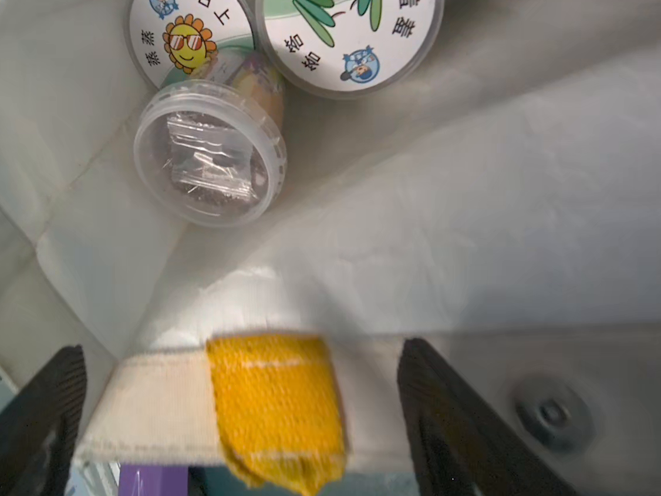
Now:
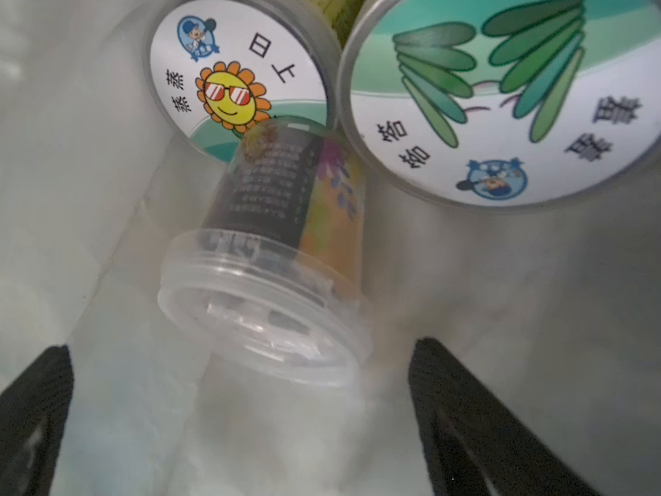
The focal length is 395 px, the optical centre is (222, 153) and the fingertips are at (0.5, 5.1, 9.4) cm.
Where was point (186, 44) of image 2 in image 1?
[155, 6]
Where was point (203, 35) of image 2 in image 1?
out of view
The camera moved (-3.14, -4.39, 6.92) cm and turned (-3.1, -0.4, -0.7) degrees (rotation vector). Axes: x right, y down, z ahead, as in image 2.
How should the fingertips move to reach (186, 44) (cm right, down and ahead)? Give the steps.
In image 1: (155, 6)
Lens distortion: small, but non-square pixels can throw off triangulation
Depth ~ 14.9 cm
Right of the camera ~ -1.4 cm
Down from the camera ~ -3.8 cm
From the fingertips = (right, down, depth) - fingertips = (-1.4, -3.8, 14.9) - (0.5, 5.1, 9.4) = (-1.9, -8.9, 5.5) cm
Would the fingertips close on that exact spot? no
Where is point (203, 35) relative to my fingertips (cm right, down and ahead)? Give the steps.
In image 1: out of view, so can't triangulate
Depth ~ 14.5 cm
Right of the camera ~ -0.7 cm
Down from the camera ~ -4.0 cm
From the fingertips = (right, down, depth) - fingertips = (-0.7, -4.0, 14.5) - (0.5, 5.1, 9.4) = (-1.2, -9.1, 5.1) cm
Would the fingertips close on that exact spot? no
